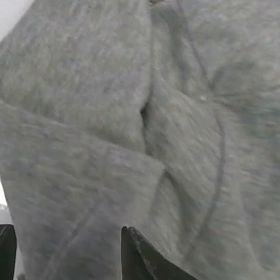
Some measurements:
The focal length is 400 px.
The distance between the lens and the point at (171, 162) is 18.6 cm.
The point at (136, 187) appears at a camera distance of 17.3 cm.
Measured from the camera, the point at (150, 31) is 20.2 cm away.
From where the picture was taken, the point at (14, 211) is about 17.8 cm away.
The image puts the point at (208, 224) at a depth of 18.7 cm.
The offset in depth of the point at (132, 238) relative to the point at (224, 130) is -7.7 cm.
